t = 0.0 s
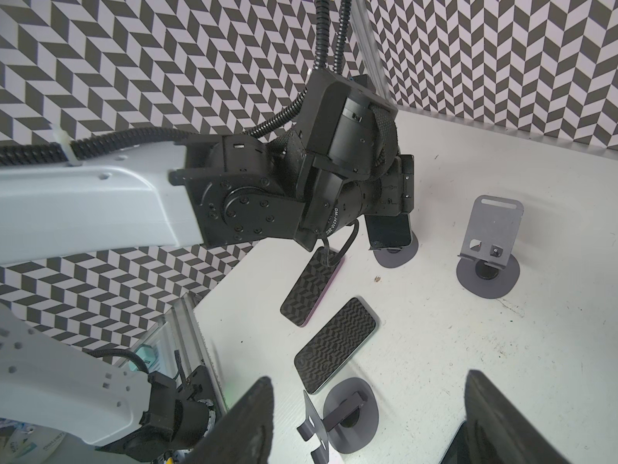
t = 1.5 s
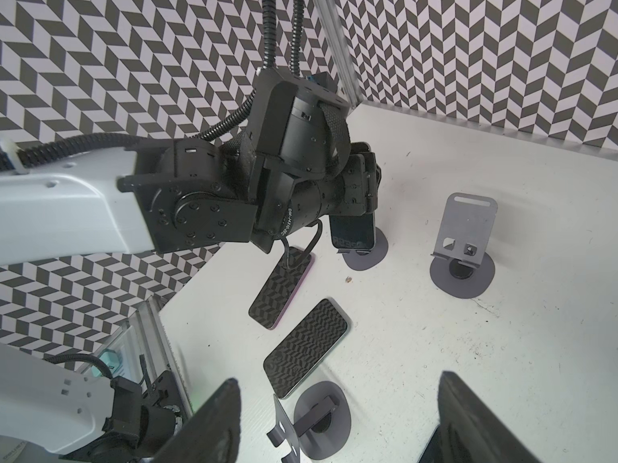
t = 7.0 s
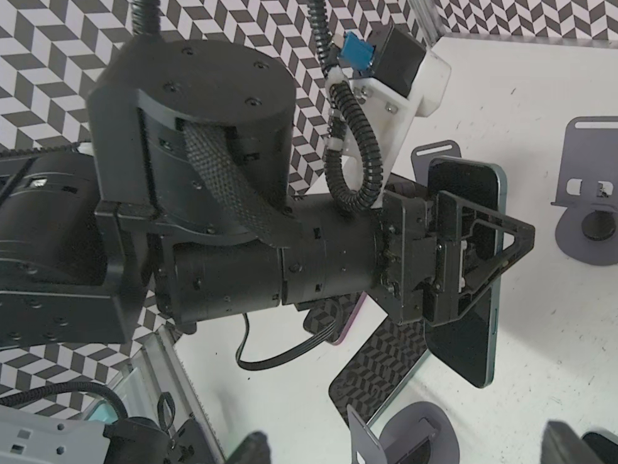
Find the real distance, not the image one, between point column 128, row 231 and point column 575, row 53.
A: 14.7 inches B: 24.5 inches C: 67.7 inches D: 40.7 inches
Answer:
B
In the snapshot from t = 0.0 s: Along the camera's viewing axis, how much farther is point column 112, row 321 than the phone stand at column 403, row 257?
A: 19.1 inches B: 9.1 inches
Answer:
B
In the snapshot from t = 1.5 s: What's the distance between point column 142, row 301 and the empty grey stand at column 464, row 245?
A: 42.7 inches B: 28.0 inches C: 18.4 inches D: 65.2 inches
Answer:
B
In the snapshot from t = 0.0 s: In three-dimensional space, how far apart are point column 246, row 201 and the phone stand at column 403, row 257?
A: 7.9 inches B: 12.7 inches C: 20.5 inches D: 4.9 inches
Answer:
B
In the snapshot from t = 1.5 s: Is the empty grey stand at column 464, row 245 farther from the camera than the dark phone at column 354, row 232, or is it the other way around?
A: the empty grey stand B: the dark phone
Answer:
B
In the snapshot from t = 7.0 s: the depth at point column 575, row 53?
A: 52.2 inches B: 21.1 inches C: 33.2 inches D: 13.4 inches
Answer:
B
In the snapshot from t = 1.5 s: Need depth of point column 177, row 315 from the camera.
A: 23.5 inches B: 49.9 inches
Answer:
A
